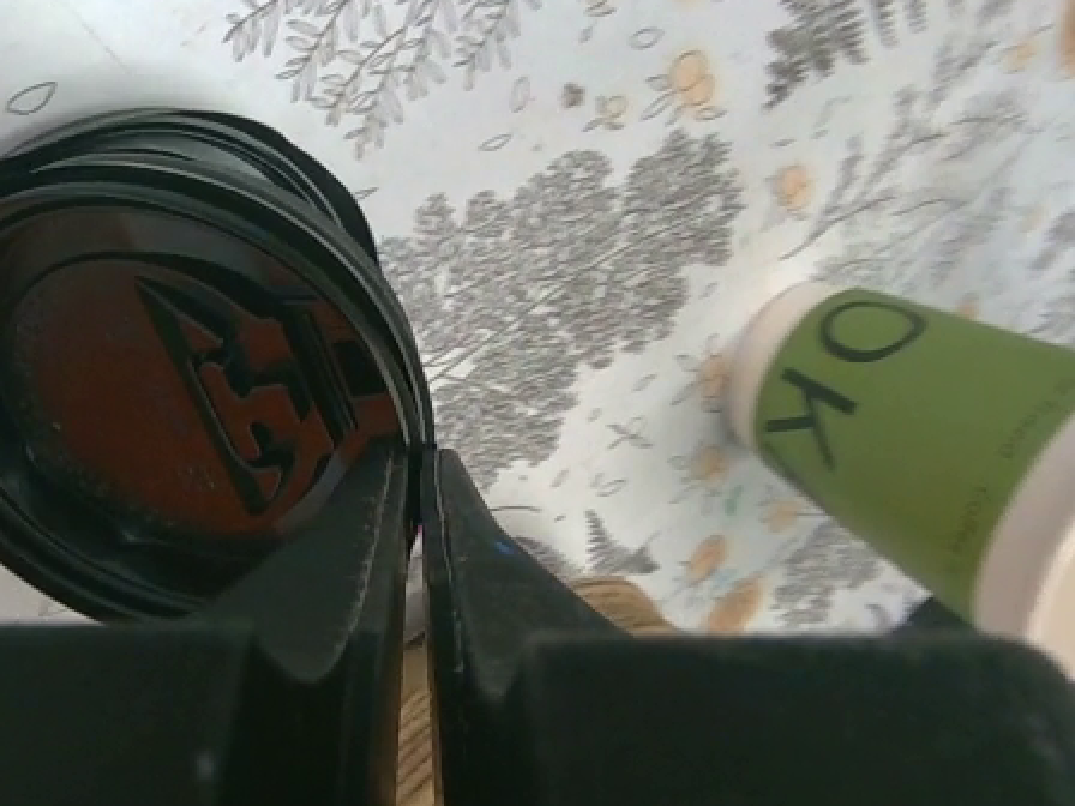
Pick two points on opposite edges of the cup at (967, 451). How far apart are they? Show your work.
Actual size ~ 7.0 cm
Edges: (929, 589), (1002, 331)
Size in pixels = sqrt((1002 - 929)**2 + (589 - 331)**2) = 268 px
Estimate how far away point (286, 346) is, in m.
0.16
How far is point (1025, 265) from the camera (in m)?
0.37
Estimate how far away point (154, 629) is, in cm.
3.4
